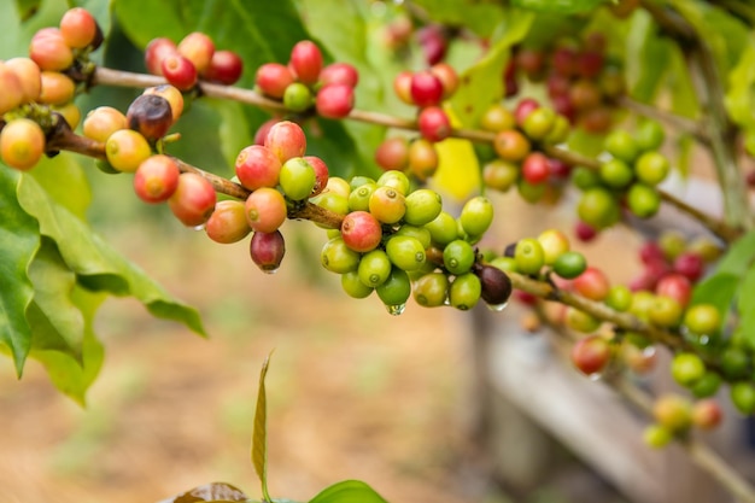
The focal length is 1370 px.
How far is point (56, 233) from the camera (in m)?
0.419
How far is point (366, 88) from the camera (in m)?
0.524
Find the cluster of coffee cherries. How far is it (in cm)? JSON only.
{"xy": [409, 245], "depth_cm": 37.0}
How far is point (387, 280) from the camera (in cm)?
38.0
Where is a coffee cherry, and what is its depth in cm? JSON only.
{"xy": [192, 199], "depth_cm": 35.1}
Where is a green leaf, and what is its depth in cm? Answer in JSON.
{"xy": [100, 258], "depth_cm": 43.4}
